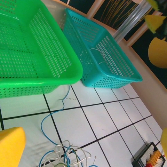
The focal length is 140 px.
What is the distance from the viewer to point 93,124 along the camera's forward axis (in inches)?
14.99

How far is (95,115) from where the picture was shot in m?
0.41

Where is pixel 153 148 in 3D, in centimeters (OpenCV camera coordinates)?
(22.9, 21.3, 43.5)

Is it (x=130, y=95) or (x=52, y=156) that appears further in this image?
(x=130, y=95)

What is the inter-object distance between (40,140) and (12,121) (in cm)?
6.4

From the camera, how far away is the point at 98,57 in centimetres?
66.4

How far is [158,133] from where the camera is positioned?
552mm

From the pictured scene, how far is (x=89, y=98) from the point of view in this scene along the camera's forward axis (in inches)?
17.46

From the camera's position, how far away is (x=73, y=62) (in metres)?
0.35

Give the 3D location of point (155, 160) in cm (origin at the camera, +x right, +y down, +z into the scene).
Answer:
(21.3, 22.8, 39.2)

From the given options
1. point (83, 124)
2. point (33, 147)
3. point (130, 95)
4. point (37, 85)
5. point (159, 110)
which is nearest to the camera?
point (37, 85)

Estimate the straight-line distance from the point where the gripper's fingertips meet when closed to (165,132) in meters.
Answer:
0.05

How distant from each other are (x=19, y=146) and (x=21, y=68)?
30.1 cm

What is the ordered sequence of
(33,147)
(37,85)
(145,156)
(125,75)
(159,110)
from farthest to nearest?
(159,110) → (125,75) → (145,156) → (33,147) → (37,85)

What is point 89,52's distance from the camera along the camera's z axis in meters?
0.41

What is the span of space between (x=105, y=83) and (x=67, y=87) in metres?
0.13

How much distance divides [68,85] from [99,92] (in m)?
0.13

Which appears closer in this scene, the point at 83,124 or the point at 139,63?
the point at 83,124

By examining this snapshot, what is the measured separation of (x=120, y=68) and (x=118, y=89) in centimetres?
9.5

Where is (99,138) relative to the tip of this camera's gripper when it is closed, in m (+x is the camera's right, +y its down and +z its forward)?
(0.035, 0.110, 0.266)

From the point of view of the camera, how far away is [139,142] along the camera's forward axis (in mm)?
442

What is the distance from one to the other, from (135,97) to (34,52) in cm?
48.2

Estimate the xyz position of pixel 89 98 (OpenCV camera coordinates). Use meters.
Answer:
(0.020, 0.046, 0.442)

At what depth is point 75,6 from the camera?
577 millimetres

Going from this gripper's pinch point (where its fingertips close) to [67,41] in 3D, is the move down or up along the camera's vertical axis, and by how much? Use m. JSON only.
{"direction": "up", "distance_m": 0.148}

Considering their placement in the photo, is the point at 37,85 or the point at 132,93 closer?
the point at 37,85

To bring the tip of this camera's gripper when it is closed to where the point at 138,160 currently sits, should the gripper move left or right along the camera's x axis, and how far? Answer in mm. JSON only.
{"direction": "right", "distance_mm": 144}
